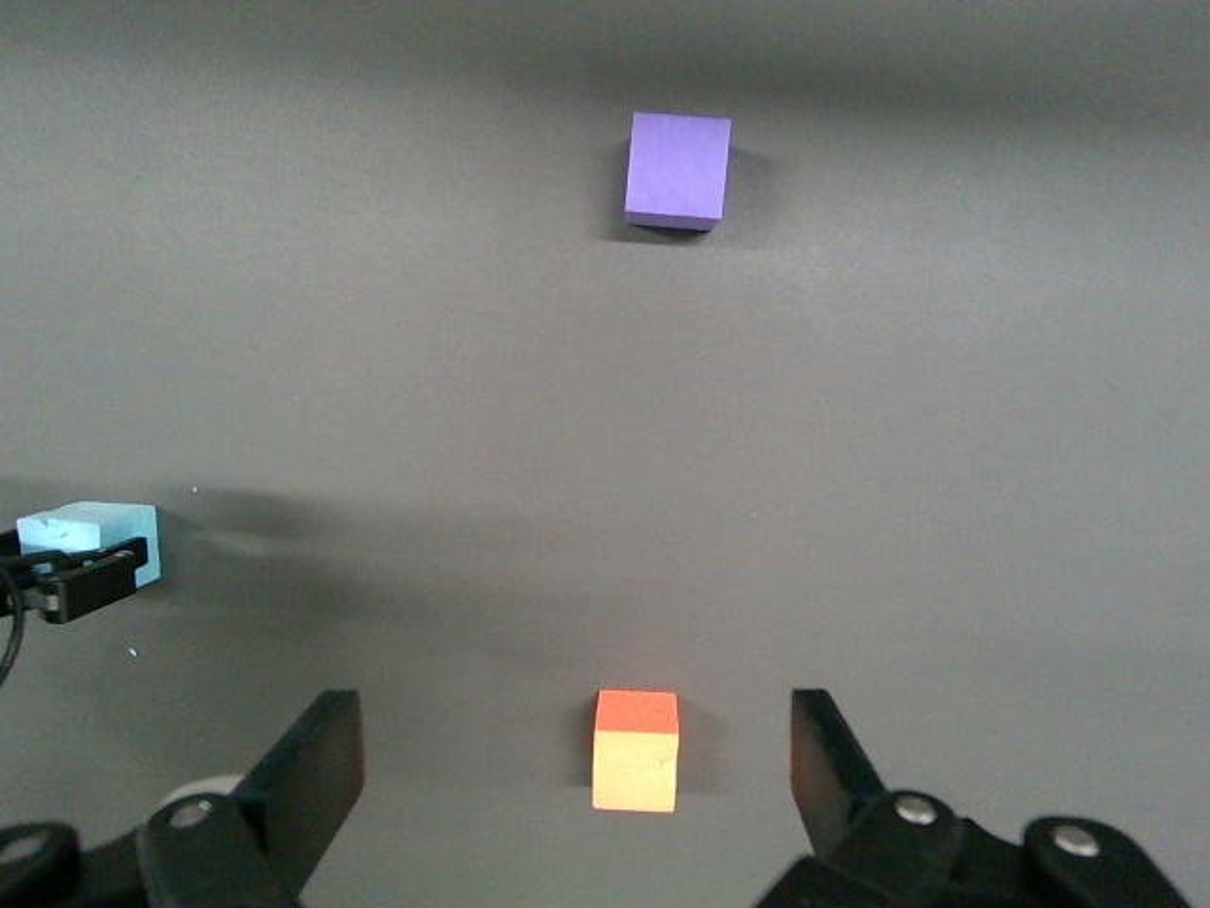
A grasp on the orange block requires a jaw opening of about 0.061 meters.
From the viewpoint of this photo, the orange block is 0.521 meters away.
